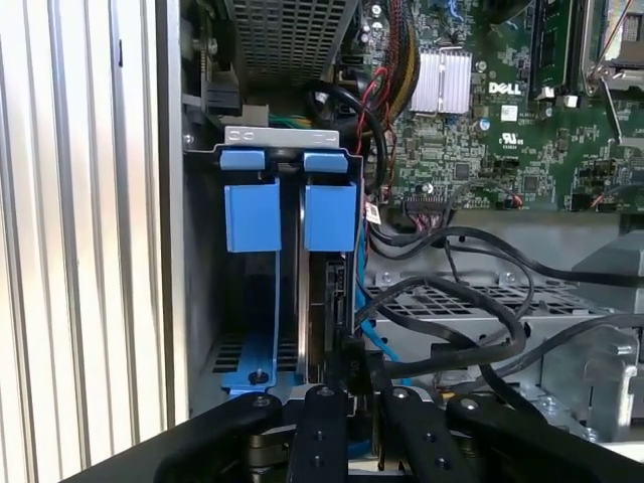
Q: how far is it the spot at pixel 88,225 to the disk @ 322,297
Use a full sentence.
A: The 3D distance between the spot at pixel 88,225 and the disk @ 322,297 comes to 22.0 centimeters.
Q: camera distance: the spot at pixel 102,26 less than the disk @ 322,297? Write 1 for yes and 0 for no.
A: 0
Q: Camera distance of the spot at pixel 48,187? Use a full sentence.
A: Seen from the camera, the spot at pixel 48,187 lies at a depth of 29.0 centimeters.
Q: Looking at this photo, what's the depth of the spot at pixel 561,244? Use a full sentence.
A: The spot at pixel 561,244 appears at a camera distance of 34.5 centimeters.
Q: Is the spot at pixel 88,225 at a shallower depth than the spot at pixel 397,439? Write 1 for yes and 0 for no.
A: 0
